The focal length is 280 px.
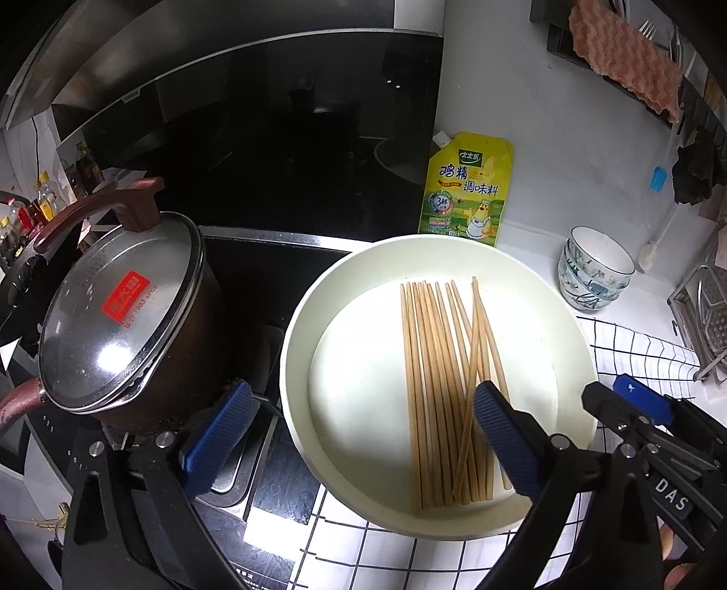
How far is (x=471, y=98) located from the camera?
0.865 feet

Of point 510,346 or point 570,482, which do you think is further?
point 510,346

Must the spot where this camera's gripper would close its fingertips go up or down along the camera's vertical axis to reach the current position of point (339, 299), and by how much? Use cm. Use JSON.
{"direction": "up", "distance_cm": 3.9}

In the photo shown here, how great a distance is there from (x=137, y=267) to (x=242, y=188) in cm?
25.6

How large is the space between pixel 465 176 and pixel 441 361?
0.834 ft

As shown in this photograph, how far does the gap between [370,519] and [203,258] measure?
20.3 cm

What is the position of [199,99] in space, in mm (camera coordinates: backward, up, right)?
(-247, 274, -219)

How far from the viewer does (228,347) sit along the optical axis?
22.1 centimetres

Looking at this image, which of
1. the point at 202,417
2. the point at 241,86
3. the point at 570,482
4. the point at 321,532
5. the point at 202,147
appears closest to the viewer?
the point at 570,482

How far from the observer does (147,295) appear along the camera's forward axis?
13.2 cm

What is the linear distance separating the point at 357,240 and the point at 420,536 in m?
0.350

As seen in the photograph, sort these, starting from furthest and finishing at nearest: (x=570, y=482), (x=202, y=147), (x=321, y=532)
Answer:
(x=202, y=147)
(x=321, y=532)
(x=570, y=482)

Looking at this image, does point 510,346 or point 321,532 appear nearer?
point 321,532

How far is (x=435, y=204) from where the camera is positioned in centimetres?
36.5

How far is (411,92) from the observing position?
0.712 feet

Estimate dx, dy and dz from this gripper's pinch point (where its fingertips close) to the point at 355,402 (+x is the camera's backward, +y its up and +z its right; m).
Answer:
(-0.107, -0.053, -0.007)

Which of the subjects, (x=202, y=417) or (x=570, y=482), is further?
(x=202, y=417)

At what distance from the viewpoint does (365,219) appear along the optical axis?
35.6cm

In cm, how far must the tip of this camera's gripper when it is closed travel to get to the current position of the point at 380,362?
13.4

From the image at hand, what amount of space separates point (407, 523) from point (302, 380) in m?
0.147

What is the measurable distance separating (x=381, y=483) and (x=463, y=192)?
364 millimetres

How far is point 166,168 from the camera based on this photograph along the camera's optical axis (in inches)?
13.35

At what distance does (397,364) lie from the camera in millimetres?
262

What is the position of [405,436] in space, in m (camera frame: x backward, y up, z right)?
(-0.219, -0.114, 0.036)

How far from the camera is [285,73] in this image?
21.7cm

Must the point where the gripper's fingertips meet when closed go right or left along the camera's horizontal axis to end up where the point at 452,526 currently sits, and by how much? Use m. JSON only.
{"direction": "right", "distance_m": 0.064}

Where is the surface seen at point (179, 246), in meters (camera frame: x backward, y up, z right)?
(-0.164, 0.041, -0.131)
